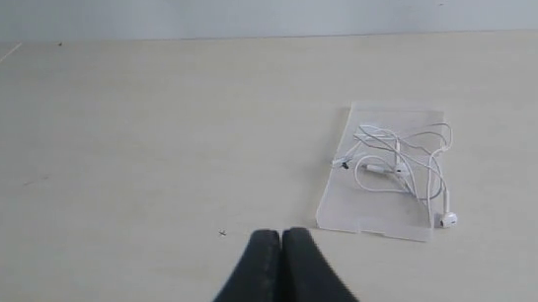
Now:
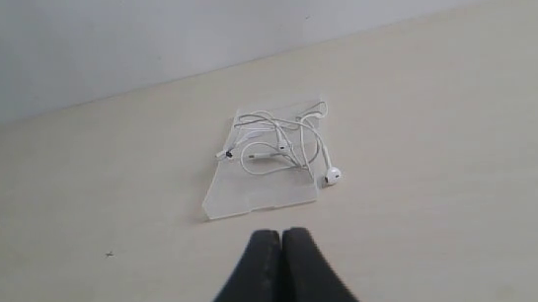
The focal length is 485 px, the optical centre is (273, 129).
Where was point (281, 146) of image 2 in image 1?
[398, 169]
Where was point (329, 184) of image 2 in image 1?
[443, 227]
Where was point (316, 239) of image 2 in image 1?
[424, 287]
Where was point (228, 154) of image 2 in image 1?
[344, 165]
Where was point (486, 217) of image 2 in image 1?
out of view
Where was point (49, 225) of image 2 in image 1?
[166, 182]
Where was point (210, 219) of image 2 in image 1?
[319, 227]
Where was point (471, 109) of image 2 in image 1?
out of view
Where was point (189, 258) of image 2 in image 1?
hidden
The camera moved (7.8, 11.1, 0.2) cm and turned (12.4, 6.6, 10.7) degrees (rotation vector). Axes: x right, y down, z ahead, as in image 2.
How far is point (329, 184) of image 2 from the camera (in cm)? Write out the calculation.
In image 1: (443, 227)
Lens distortion: small
With the camera's turn undone = (443, 227) rotated by (-12.4, -6.6, -10.7) degrees = (416, 307)
Shift in y = 307 - 184 = 123 px
Pixels from centre = 307 - 129 = 178 px
Depth = (focal length * move down - pixels from centre * move ahead) / shift = (485 * 11.1 - 178 * 0.2) / 123 = (5383.5 - 35.6) / 123 = 5347.9 / 123 = 43.5 cm
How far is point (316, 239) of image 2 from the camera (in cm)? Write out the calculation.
In image 1: (424, 287)
Lens distortion: small
With the camera's turn undone = (424, 287) rotated by (-12.4, -6.6, -10.7) degrees = (414, 377)
Shift in y = 377 - 239 = 138 px
Pixels from centre = 377 - 129 = 248 px
Depth = (focal length * move down - pixels from centre * move ahead) / shift = (485 * 11.1 - 248 * 0.2) / 138 = (5383.5 - 49.6) / 138 = 5333.9 / 138 = 38.7 cm
